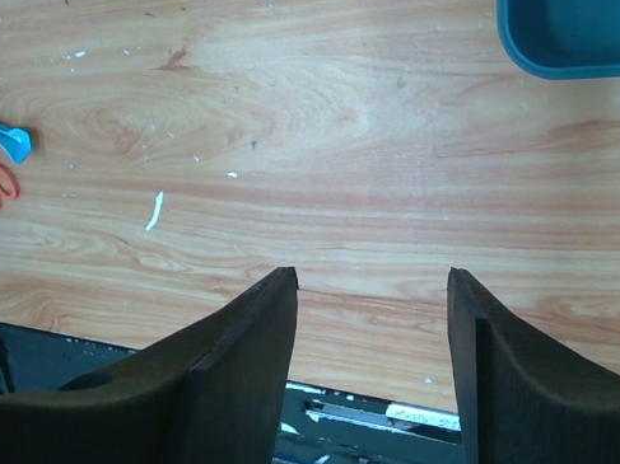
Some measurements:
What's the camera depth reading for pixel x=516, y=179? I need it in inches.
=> 10 inches
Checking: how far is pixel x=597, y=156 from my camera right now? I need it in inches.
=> 9 inches
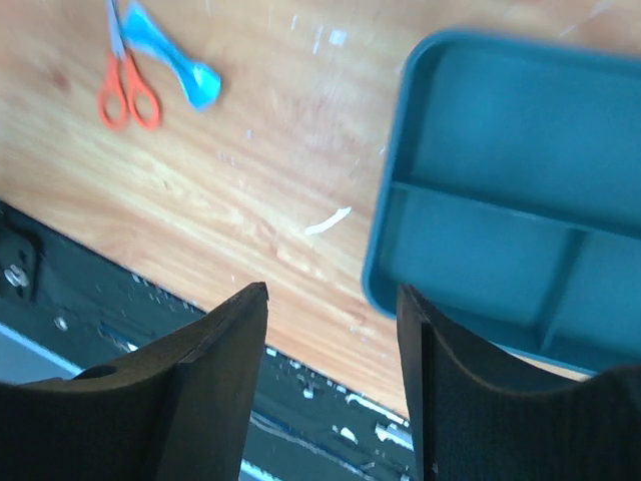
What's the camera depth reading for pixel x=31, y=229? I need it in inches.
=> 14 inches
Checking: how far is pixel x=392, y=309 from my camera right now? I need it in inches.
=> 10 inches
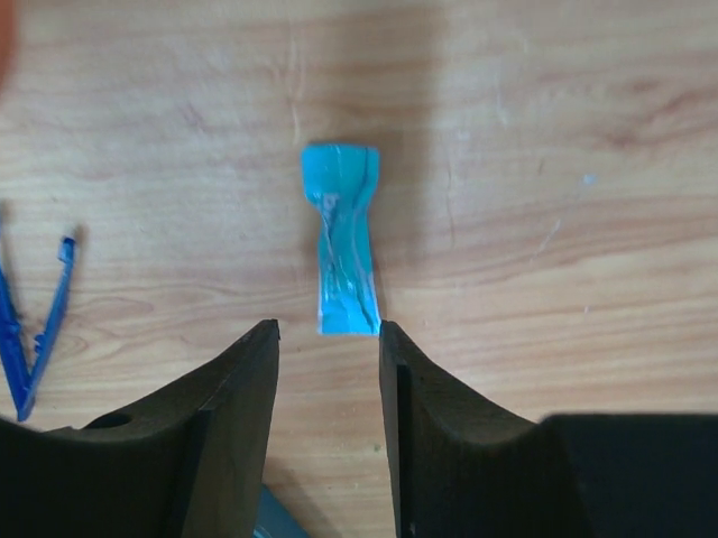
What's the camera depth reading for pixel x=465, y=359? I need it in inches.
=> 8 inches
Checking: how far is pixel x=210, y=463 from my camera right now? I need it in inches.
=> 3 inches
